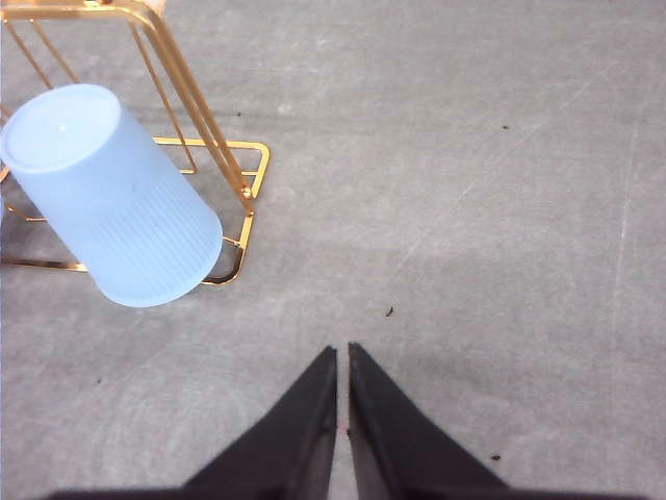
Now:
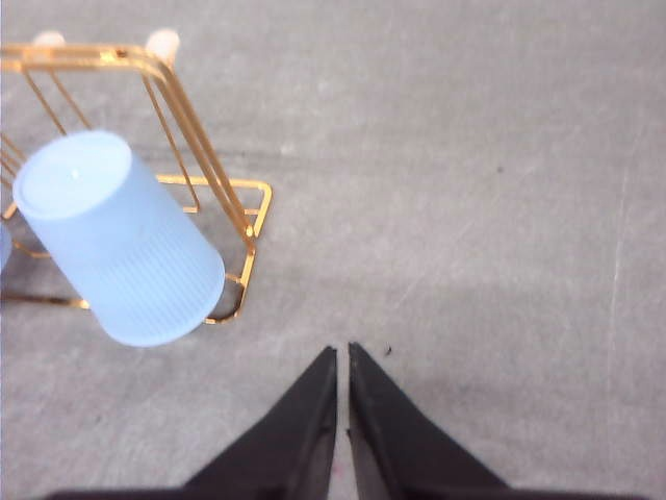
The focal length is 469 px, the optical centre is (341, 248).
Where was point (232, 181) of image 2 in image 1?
[229, 141]
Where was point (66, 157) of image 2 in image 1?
[52, 109]
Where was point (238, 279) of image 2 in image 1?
[237, 241]
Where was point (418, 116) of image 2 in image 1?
[421, 72]
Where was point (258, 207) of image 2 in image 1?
[256, 168]
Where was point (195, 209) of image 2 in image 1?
[191, 171]
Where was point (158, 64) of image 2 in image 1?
[146, 9]
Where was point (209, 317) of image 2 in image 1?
[208, 279]
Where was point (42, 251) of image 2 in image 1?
[37, 215]
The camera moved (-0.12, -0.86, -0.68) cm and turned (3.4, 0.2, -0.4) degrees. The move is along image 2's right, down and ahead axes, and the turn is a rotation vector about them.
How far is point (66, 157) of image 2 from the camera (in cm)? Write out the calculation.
In image 1: (52, 109)
Lens distortion: small
Corrected for the turn = (52, 109) rotated by (-3.4, -0.2, 0.4) degrees = (55, 137)
Shift in y = 137 - 157 = -20 px
Pixels from centre = 137 - 248 = -111 px
Depth = (focal length * move down - pixels from centre * move ahead) / shift = (469 * (-0.86) - (-111) * (-0.68)) / (-20) = (-403.34 - 75.48) / (-20) = -478.82 / (-20) = 23.9 cm
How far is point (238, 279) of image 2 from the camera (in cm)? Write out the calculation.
In image 1: (237, 241)
Lens distortion: small
Corrected for the turn = (237, 241) rotated by (-3.4, -0.2, 0.4) degrees = (235, 268)
Shift in y = 268 - 279 = -11 px
Pixels from centre = 268 - 248 = 20 px
Depth = (focal length * move down - pixels from centre * move ahead) / shift = (469 * (-0.86) - 20 * (-0.68)) / (-11) = (-403.34 - (-13.6)) / (-11) = -389.74 / (-11) = 35.4 cm
